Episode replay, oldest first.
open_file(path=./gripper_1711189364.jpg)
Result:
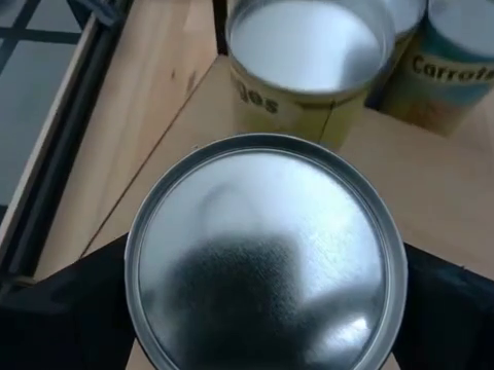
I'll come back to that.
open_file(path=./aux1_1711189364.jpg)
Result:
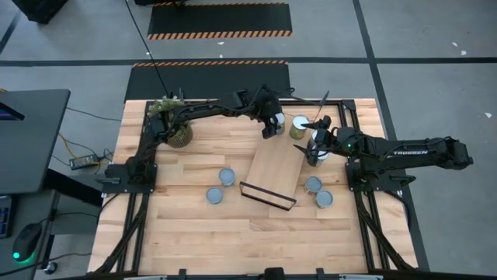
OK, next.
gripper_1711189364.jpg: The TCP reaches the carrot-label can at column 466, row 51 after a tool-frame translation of 11.8 cm to the right, 6.4 cm up and 10.0 cm forward.
